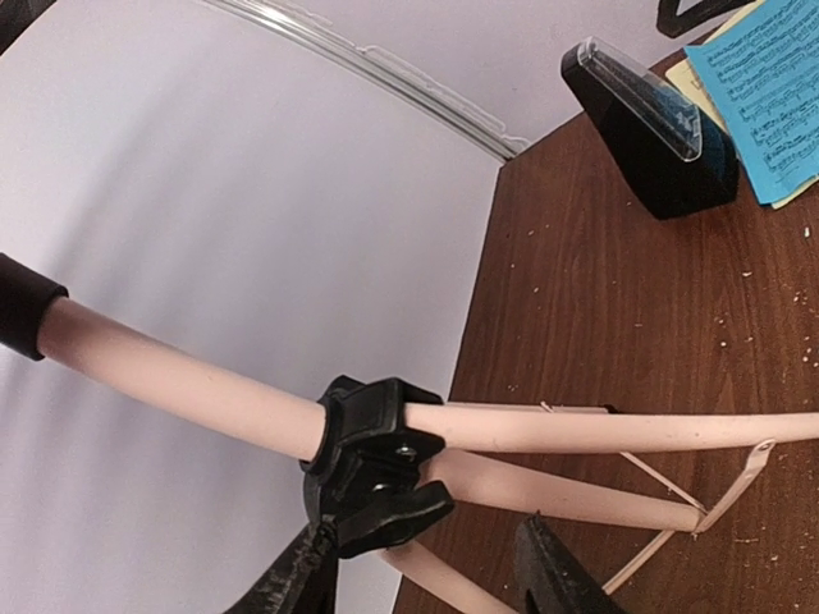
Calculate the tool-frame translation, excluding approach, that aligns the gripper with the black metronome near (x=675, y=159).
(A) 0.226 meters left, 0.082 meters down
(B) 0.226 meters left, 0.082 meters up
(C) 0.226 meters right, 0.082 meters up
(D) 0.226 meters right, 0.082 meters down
(C)
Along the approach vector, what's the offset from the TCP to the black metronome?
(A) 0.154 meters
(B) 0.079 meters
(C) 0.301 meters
(C)
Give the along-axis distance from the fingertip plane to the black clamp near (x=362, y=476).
0.031 meters.
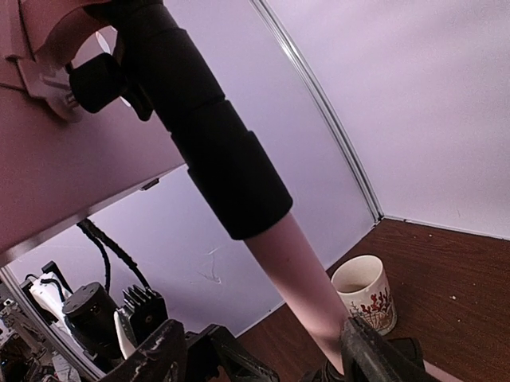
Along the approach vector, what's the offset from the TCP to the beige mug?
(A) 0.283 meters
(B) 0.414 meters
(A)
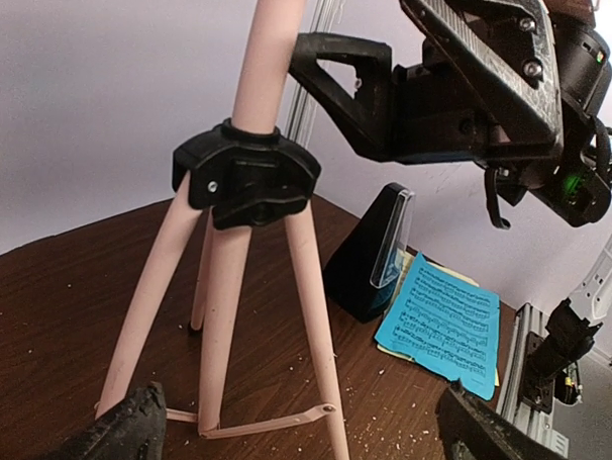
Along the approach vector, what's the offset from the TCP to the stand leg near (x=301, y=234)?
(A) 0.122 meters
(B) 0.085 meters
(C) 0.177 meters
(B)
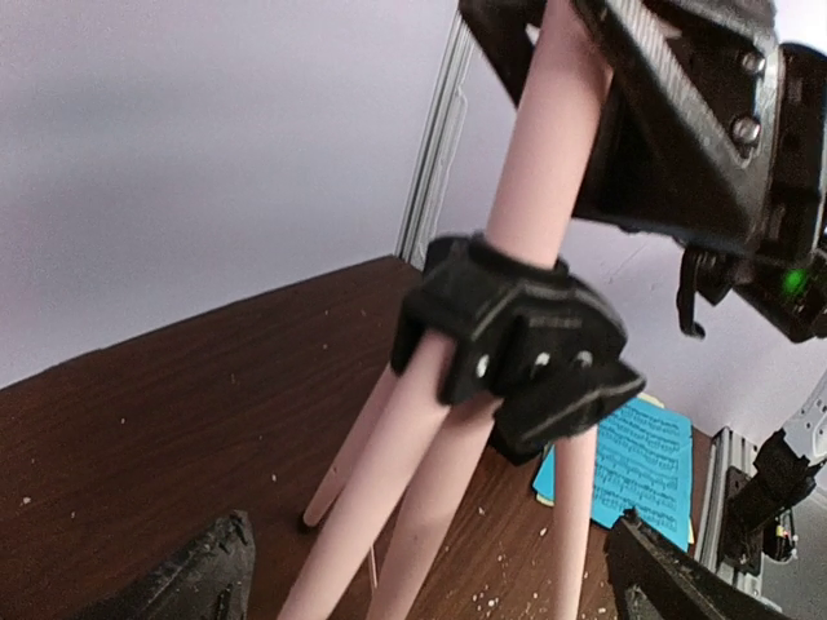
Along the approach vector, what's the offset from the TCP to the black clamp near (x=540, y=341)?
0.017 meters.
